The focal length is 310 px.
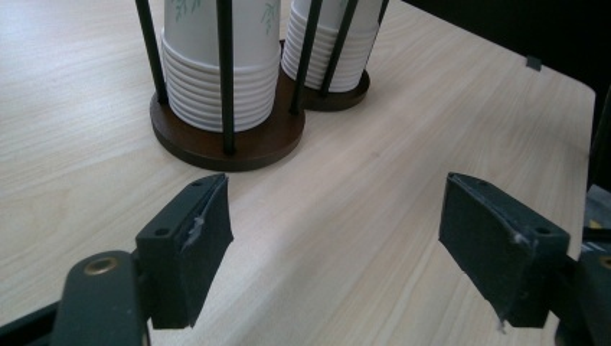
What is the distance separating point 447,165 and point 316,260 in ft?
0.482

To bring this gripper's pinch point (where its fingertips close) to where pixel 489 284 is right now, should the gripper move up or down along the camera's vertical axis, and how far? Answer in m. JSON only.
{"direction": "down", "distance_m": 0.021}

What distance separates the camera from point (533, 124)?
338 millimetres

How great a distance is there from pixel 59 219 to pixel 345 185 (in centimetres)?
16.0

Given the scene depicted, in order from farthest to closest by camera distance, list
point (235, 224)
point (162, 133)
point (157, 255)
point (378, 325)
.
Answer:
point (162, 133), point (235, 224), point (378, 325), point (157, 255)

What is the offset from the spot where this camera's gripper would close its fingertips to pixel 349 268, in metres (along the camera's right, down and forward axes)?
(0.014, 0.046, 0.057)

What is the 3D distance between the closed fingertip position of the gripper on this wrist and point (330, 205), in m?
0.085

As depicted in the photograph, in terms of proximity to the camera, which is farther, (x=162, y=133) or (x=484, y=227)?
(x=162, y=133)

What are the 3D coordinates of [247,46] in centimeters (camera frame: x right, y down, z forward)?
(-3.1, -6.7, 16.7)

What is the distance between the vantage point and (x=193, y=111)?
193 mm

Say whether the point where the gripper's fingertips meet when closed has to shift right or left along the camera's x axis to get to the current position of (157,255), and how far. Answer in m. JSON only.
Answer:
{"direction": "left", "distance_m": 0.041}

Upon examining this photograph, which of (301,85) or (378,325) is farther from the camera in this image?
(301,85)

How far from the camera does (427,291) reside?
0.556 feet

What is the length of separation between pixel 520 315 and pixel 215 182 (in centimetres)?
8.4

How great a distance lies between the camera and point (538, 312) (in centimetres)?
6.9

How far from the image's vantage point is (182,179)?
0.186 meters

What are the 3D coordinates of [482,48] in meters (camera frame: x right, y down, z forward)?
(0.273, -0.190, 0.475)

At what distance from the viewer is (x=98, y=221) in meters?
0.157

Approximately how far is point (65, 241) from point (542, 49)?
0.682 m

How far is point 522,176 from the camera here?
265mm

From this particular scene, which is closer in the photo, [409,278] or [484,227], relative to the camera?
[484,227]

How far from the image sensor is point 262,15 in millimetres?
162

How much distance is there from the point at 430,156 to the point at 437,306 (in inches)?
4.98

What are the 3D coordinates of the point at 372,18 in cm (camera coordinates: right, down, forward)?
(5.1, -11.5, 23.2)

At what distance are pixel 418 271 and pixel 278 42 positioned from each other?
159 mm

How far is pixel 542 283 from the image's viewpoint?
67 mm

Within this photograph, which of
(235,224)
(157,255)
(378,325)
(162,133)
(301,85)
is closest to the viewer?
(157,255)
